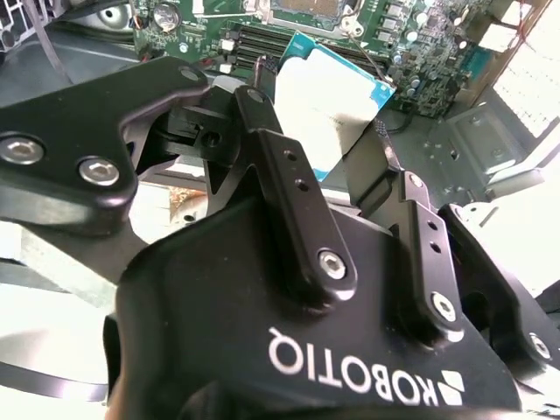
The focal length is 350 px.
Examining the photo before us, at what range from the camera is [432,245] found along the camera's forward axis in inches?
3.28

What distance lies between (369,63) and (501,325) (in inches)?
10.96

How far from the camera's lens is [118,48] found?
12.64 inches

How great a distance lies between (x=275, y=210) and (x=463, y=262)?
67 mm

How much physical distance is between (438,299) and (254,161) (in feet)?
0.16

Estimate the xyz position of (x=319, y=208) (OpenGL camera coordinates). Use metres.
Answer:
(0.008, 0.000, -0.072)

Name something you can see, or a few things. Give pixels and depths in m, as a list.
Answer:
- cpu [337,97]: 0.130 m

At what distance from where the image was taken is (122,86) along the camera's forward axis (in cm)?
7.9

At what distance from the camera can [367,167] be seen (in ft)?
0.42

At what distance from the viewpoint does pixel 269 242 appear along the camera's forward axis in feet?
0.22

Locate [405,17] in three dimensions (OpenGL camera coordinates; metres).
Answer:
(0.104, 0.158, -0.284)

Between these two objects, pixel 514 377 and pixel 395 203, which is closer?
pixel 514 377

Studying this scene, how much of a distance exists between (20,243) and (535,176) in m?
0.27

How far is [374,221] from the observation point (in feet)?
0.36

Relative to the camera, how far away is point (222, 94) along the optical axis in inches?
4.15

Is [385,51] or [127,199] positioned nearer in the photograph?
[127,199]

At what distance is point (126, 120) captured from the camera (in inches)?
2.86

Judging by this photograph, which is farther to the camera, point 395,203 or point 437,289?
point 395,203
